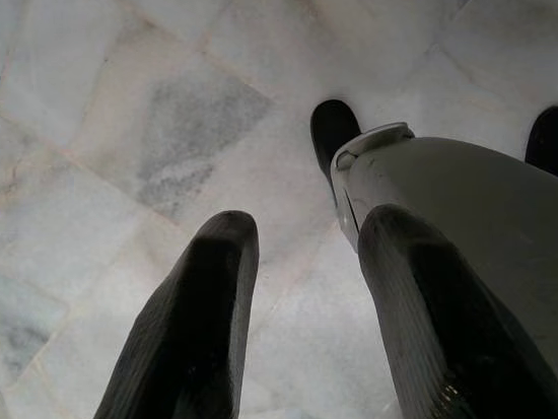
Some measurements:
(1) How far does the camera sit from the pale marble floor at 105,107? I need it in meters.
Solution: I'd say 0.651 m.
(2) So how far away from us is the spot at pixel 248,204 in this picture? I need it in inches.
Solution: 26.0 in.
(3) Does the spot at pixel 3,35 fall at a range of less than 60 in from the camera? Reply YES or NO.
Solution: YES
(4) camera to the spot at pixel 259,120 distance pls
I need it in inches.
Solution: I'd estimate 24.9 in.
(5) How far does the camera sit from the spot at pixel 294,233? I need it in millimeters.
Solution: I'd say 663 mm.
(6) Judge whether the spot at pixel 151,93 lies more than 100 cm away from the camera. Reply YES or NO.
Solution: NO
